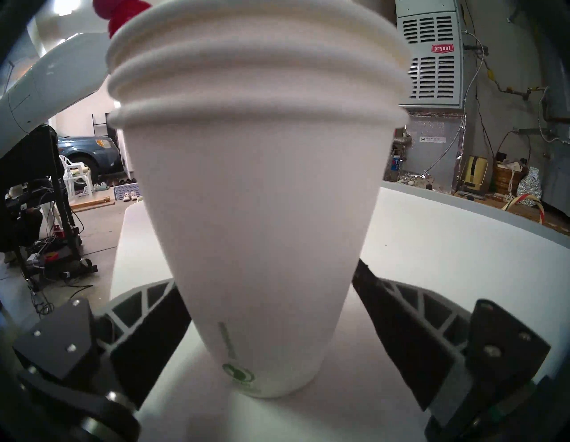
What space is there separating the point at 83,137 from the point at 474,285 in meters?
5.725

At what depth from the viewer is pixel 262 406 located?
0.076m

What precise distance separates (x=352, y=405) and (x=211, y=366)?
0.064m

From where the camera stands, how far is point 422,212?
0.953ft

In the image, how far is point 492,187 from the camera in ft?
3.550

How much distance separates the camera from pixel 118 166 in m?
4.461

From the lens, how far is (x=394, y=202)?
333 mm

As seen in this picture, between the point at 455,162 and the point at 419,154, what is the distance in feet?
0.709

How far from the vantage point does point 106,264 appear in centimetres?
154.4

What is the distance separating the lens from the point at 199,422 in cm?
6.8

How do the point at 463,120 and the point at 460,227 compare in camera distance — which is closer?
the point at 460,227

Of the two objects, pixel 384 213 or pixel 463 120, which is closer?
pixel 384 213

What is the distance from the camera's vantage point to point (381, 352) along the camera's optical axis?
3.82 inches

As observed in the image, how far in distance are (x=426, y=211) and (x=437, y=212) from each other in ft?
0.050

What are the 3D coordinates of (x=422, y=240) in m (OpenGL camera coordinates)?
(0.144, -0.025, -0.209)

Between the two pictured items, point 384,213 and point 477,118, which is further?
point 477,118

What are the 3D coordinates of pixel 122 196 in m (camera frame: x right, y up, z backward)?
(-2.587, 0.318, -3.265)
